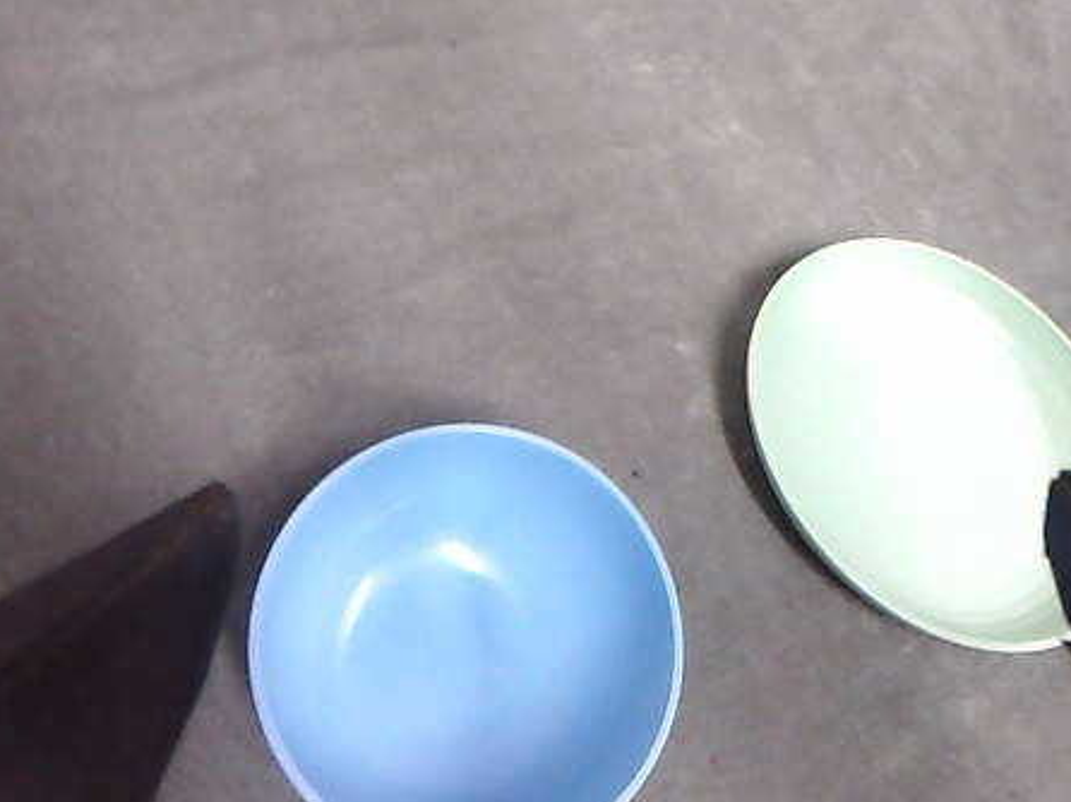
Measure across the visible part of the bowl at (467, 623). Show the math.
Actual size ≈ 13.8 cm
Edge pixels: (250, 621), (678, 621)
Apparent size = 678 - 250 = 428 px
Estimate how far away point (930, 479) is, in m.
0.50
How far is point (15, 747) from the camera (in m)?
0.09
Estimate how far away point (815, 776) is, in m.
0.41
